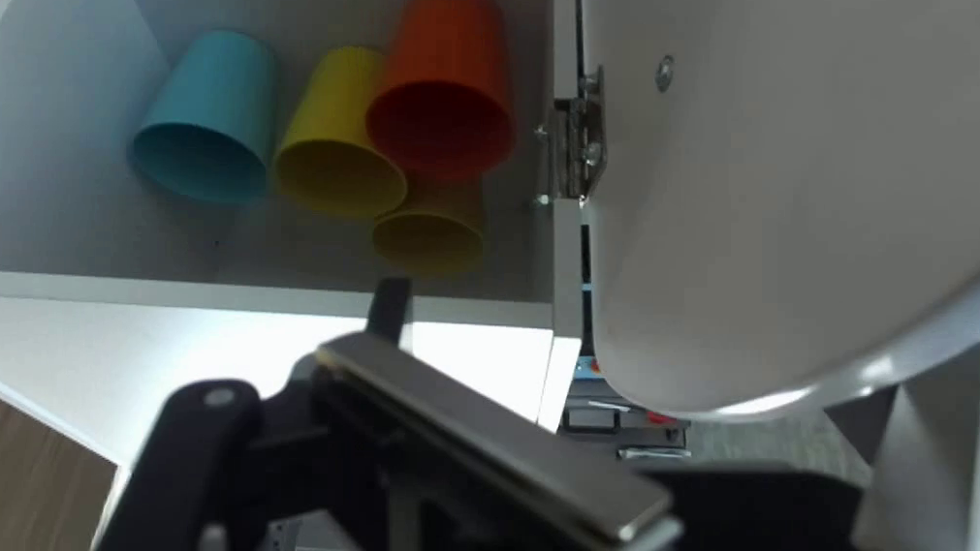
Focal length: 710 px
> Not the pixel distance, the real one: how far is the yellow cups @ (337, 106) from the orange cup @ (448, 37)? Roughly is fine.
approx. 3 in
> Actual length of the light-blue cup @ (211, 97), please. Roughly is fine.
approx. 4 in
